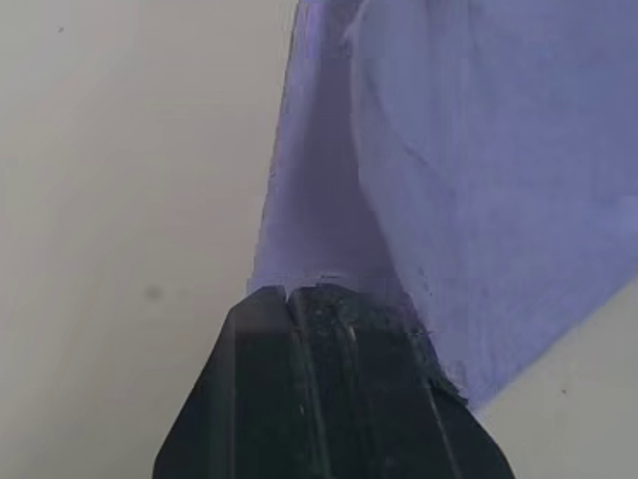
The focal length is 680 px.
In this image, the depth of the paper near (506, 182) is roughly 4.4 in.
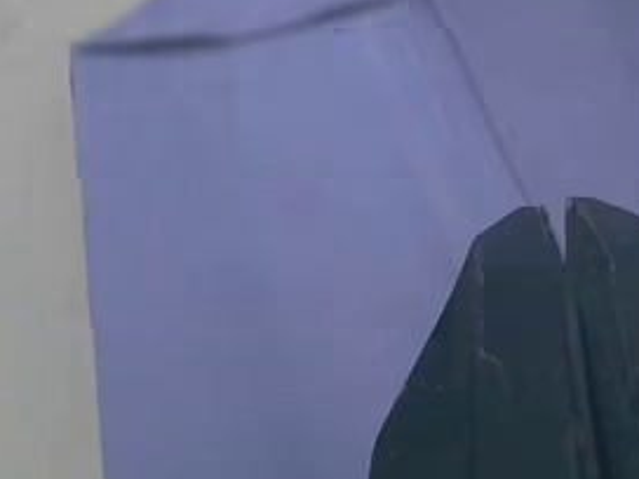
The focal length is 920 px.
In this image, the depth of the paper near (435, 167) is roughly 4.4 in.
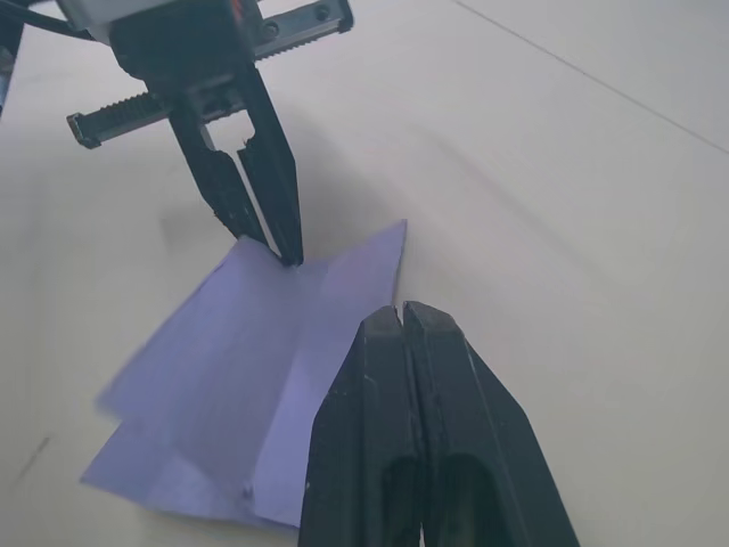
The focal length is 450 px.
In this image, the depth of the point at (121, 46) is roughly 5.4 in.
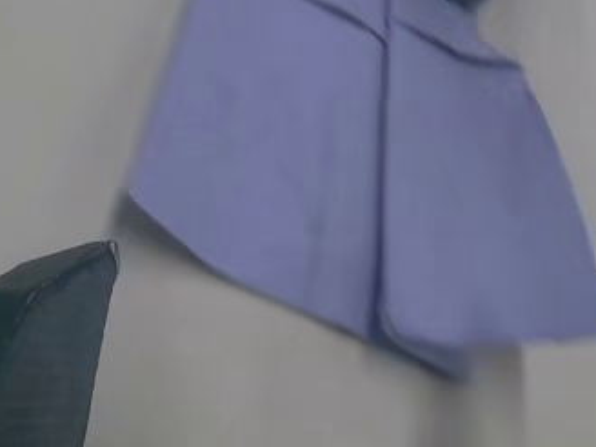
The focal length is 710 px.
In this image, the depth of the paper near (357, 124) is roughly 5.9 in.
